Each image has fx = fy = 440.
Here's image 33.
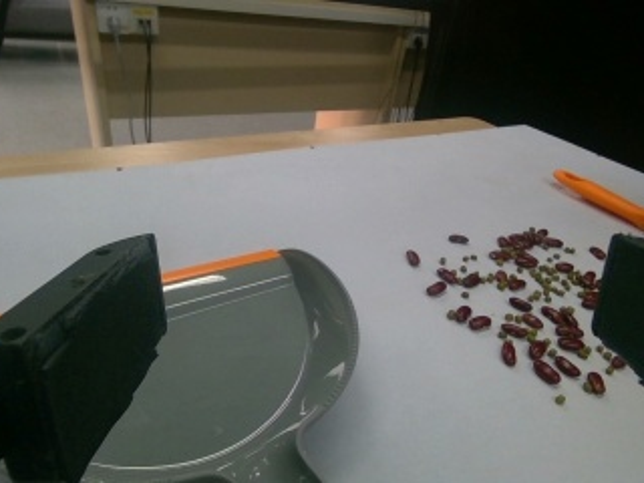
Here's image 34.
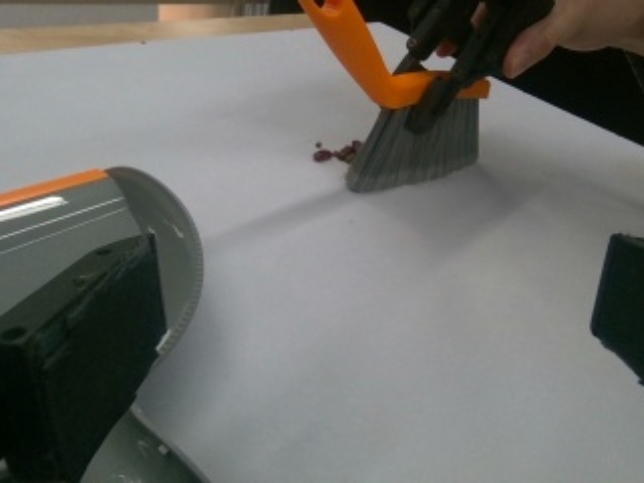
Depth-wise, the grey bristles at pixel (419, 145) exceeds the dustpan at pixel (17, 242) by 11.8 cm.
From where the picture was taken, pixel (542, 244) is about 30.6 cm away.
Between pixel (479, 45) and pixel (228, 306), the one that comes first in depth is pixel (228, 306).
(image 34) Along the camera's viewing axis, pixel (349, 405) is 18.1 cm out.
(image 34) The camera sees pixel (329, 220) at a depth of 27.2 cm.
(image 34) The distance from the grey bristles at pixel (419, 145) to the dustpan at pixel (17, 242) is 25.2 cm.
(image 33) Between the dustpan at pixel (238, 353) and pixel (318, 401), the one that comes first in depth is pixel (318, 401).
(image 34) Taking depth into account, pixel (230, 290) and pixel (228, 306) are 1.0 cm apart.
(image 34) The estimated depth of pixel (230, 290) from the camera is 21.2 cm.
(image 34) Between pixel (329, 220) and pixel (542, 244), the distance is 15.6 cm.
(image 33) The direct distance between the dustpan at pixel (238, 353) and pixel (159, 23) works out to 145.9 cm.
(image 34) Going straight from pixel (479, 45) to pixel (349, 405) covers 22.4 cm.
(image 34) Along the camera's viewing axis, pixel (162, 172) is 27.1 cm out.
